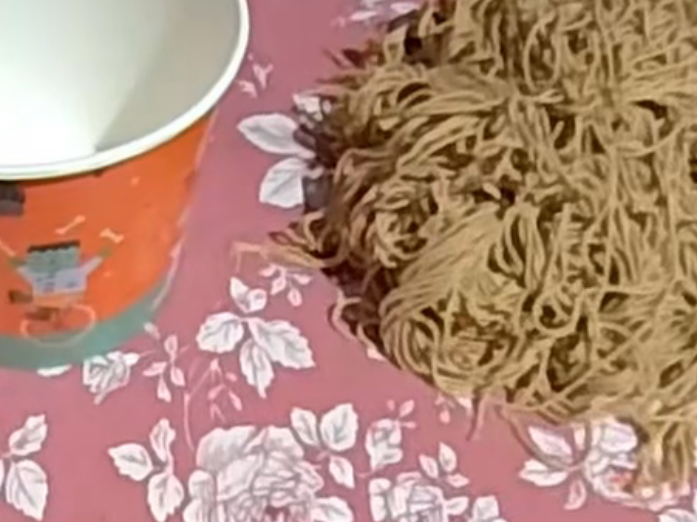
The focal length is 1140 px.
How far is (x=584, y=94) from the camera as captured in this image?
49.6 centimetres

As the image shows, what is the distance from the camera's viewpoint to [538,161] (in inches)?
19.02

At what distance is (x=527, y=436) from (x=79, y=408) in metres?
0.182

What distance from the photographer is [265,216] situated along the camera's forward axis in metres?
0.538

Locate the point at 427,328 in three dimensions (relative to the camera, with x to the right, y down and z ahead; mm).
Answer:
(30, 28, 485)

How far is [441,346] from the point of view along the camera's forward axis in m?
0.488

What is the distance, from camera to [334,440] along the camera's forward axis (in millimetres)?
465

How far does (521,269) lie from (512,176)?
37 mm

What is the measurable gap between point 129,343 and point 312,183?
0.429 ft

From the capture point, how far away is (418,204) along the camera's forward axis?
0.490m

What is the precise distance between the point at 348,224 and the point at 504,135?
71mm

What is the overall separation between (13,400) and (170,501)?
0.079 meters

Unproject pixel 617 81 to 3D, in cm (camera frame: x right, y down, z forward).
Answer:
(10.5, -7.2, 50.2)

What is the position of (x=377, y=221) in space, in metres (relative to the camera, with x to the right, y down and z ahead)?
(0.010, -0.016, 0.491)

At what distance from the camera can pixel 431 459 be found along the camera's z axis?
0.468m

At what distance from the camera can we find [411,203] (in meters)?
0.489

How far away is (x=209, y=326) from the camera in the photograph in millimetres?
492
